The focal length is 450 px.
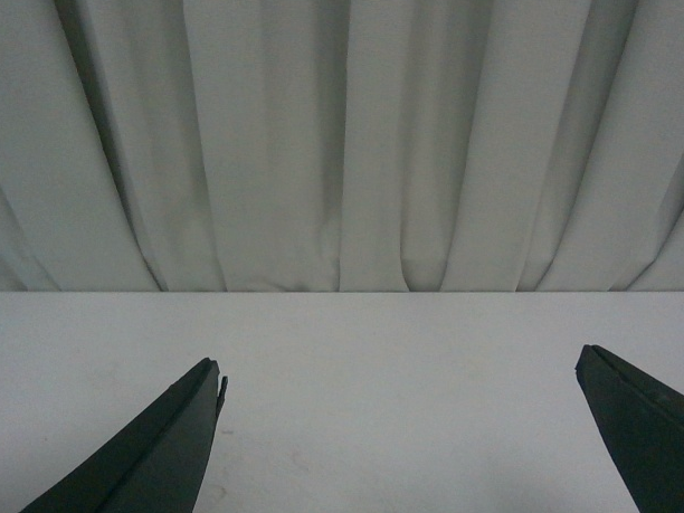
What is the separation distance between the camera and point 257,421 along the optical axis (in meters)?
0.401

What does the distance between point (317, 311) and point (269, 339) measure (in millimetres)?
72

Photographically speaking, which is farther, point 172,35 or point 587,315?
point 587,315

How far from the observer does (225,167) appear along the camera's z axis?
44.5 centimetres

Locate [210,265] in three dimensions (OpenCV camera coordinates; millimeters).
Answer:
(-161, 11, 545)

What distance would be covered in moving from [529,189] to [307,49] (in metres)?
0.256

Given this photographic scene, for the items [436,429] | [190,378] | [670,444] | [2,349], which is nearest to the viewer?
[670,444]

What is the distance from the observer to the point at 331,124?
0.437 metres

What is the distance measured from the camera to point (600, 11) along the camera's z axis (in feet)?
1.258

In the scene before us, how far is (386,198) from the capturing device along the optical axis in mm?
467

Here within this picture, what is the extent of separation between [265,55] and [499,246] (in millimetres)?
317

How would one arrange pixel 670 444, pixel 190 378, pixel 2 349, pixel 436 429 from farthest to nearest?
pixel 2 349 > pixel 436 429 > pixel 190 378 > pixel 670 444

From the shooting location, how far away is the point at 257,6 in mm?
363

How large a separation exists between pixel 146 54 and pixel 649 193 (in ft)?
1.674

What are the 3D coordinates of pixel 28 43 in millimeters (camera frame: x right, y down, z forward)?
(-274, -187, 390)

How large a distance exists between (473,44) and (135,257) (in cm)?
43.7

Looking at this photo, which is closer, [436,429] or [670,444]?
[670,444]

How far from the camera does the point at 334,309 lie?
1.791 feet

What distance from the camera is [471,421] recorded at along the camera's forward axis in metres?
0.398

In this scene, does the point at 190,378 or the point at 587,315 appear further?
the point at 587,315

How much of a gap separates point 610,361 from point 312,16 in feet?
1.245

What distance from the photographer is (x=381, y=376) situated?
1.471 ft

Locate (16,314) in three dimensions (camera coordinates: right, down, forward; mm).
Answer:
(-397, 71, 538)
